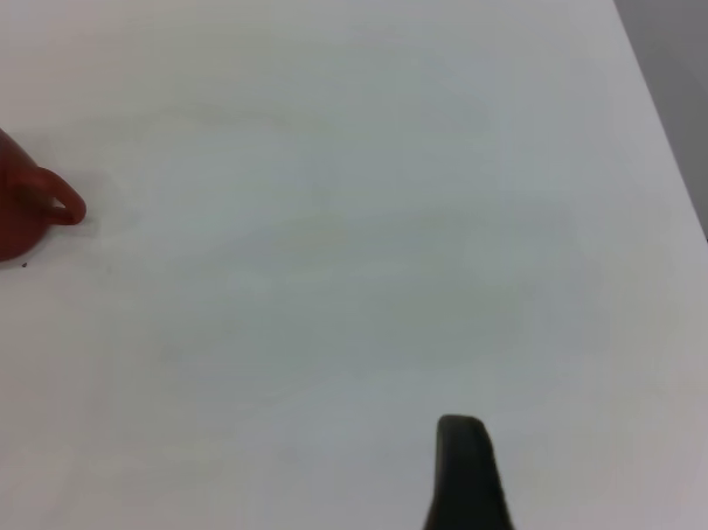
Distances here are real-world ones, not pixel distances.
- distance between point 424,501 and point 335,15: 0.453 metres
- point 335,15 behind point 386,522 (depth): 0.227 metres
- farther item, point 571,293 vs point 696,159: Point 696,159
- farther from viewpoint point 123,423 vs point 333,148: Point 333,148
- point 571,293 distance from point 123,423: 0.334 metres
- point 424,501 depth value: 0.460 metres
